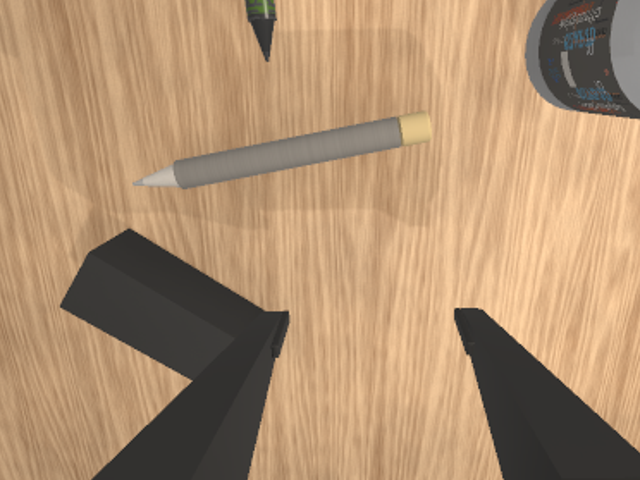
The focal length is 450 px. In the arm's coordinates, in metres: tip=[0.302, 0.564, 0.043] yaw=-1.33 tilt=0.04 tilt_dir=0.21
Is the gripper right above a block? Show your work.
Block: pixel (157, 303)
Spot straight below the gripper: (370, 259)
Error right in the picture ≈ -0.086 m
Error up in the picture ≈ -0.005 m
Picture right, in the arm's axes = (cos(yaw), sin(yaw)) = (cos(-1.33), sin(-1.33)) = (0.238, -0.971)
Picture up, in the arm's axes = (-sin(yaw), cos(yaw)) = (0.971, 0.238)
Move = error right × picture right + error up × picture up = -0.086 × (0.238, -0.971) + (-0.005) × (0.971, 0.238) = (-0.025, 0.082) m
Goal = tip + move = (0.302, 0.564) + (-0.025, 0.082) = (0.277, 0.646) m
Length of the move = √((-0.025)² + 0.082²) = 0.086 m
Lined up (within 0.02 m)? 0.086 ≥ 0.02, so no
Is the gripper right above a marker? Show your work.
Marker: pixel (295, 152)
Spot straight below the gripper: (370, 259)
Error right in the picture ≈ -0.030 m
Error up in the picture ≈ 0.052 m
Picture right, in the arm's axes = (cos(yaw), sin(yaw)) = (cos(-1.33), sin(-1.33)) = (0.238, -0.971)
Picture up, in the arm's axes = (-sin(yaw), cos(yaw)) = (0.971, 0.238)
Move = error right × picture right + error up × picture up = -0.030 × (0.238, -0.971) + 0.052 × (0.971, 0.238) = (0.043, 0.042) m
Goal = tip + move = (0.302, 0.564) + (0.043, 0.042) = (0.345, 0.606) m
Length of the move = √(0.043² + 0.042²) = 0.060 m
Lined up (within 0.02 m)? 0.060 ≥ 0.02, so no
